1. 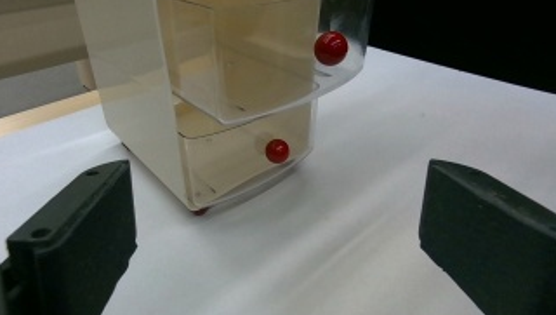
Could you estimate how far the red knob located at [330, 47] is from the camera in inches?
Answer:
7.7 inches
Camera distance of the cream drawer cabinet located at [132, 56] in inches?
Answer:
9.4 inches
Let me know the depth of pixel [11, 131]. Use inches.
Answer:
16.7 inches
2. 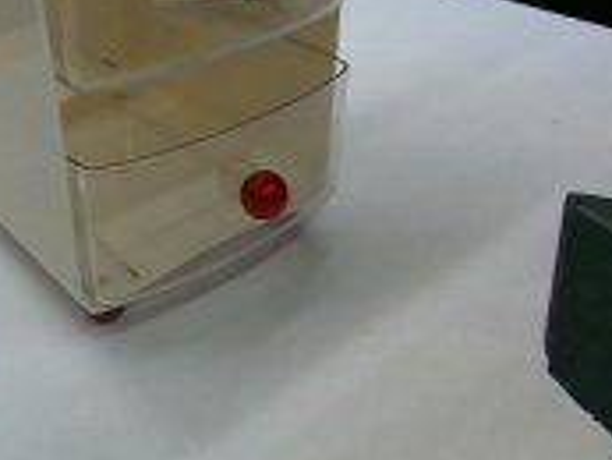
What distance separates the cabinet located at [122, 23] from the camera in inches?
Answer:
8.4 inches
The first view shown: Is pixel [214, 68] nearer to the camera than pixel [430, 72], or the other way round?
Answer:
pixel [214, 68]
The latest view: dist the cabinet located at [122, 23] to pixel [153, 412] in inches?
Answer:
5.1 inches
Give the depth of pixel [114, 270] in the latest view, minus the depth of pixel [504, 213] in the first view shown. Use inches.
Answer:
7.4 inches
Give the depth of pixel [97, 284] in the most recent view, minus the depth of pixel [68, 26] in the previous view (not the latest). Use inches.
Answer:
-44.3 inches
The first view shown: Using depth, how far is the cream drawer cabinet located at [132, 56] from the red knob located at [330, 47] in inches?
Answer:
5.1 inches
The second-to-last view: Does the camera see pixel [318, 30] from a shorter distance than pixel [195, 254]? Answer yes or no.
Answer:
yes
